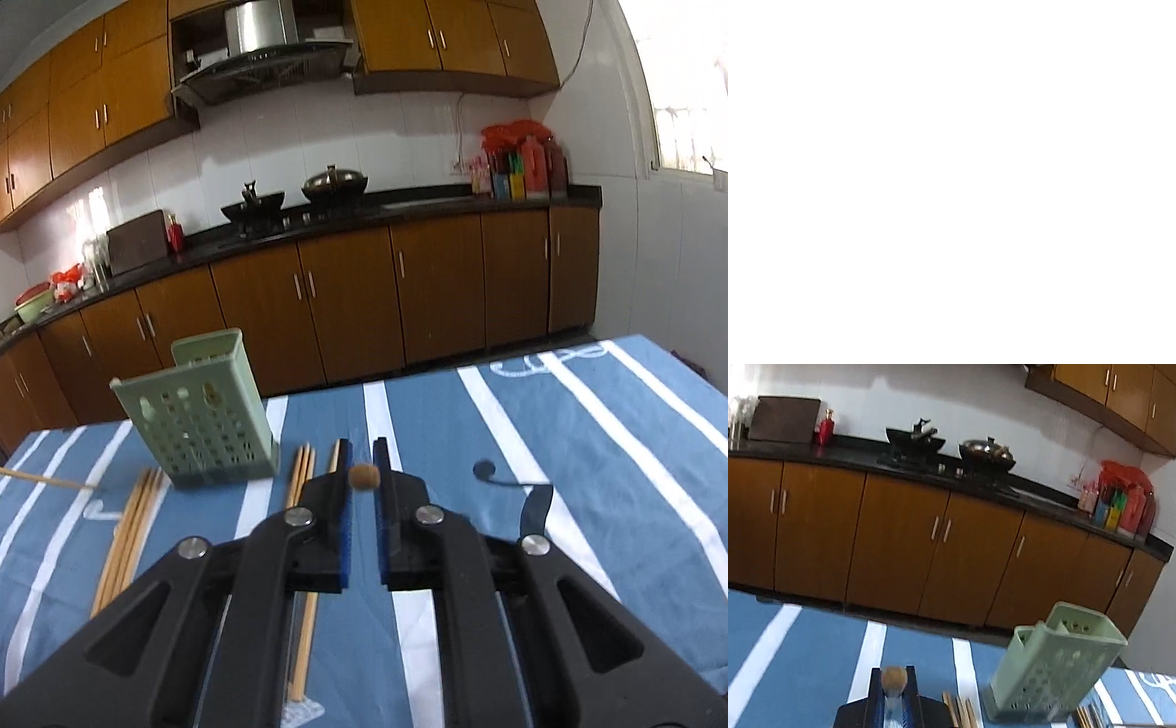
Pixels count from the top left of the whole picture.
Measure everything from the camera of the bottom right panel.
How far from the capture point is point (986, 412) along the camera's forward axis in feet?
6.062

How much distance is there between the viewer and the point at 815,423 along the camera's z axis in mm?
1659

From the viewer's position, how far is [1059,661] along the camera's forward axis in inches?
11.87

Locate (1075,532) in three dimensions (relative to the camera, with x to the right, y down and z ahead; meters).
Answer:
(0.663, -0.090, 1.578)

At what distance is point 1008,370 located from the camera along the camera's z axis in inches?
69.94

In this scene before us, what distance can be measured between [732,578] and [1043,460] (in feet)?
6.663

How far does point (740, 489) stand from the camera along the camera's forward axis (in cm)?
119.1

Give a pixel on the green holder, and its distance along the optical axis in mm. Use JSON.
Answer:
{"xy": [1050, 670], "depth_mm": 305}

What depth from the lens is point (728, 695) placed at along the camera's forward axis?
229mm

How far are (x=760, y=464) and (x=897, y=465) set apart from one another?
2.091ft

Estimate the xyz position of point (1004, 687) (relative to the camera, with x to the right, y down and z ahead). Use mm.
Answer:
(65, 157, 324)

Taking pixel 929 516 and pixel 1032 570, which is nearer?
pixel 929 516

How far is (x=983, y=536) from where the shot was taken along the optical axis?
1498mm

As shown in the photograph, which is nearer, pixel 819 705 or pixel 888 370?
pixel 819 705

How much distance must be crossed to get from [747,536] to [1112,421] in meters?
2.292

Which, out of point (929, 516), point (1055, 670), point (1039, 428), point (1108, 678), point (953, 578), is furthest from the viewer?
point (1039, 428)

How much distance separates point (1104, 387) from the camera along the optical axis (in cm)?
153.8

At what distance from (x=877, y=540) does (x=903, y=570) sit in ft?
0.631
